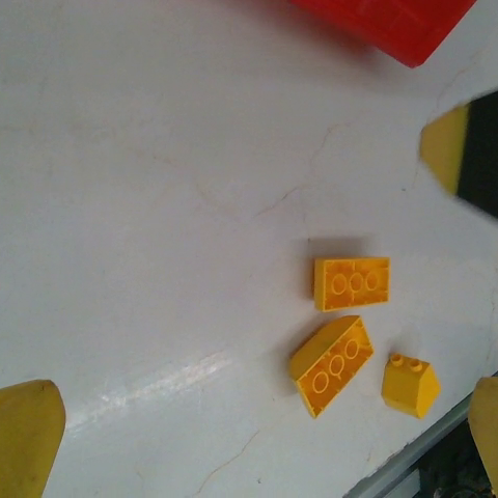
How much jaw opening does the studded orange-yellow block at pixel (324, 365) require? Measure in cm. Leave out the unit. 3.8
